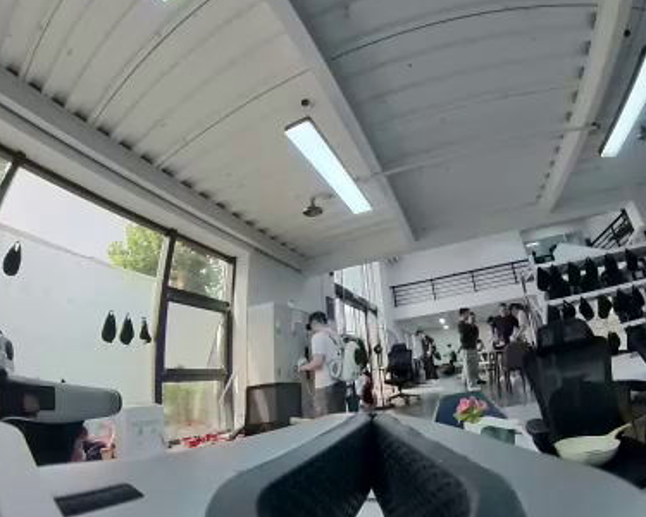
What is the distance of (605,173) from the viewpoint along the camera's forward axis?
6.856 ft

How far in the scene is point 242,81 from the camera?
1706 millimetres

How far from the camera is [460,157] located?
92.19 inches

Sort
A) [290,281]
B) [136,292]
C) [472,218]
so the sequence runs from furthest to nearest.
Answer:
1. [290,281]
2. [472,218]
3. [136,292]

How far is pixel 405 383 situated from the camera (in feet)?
14.299

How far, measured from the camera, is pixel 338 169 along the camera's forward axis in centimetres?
207.3

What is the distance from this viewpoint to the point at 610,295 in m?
1.737

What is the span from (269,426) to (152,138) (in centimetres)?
261.1

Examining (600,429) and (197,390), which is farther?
(197,390)

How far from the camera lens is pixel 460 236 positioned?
3362 millimetres

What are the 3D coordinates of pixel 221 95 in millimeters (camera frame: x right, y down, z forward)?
(-779, -1203, 1798)

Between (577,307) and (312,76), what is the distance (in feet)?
10.802

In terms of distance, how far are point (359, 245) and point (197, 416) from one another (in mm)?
3254

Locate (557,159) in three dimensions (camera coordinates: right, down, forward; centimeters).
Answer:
(248.0, -118.6, 209.3)

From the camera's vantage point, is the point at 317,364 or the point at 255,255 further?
the point at 255,255

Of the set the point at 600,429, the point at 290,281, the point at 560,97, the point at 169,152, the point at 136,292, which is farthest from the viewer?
the point at 290,281

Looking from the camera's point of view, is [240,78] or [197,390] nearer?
[240,78]

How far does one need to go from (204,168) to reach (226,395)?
8.427ft

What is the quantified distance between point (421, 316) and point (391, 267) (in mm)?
1204

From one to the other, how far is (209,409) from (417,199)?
144.64 inches

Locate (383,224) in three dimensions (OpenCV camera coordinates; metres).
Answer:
(0.856, -0.495, 3.681)

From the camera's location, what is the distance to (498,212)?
3172 millimetres

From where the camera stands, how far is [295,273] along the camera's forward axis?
4430 millimetres
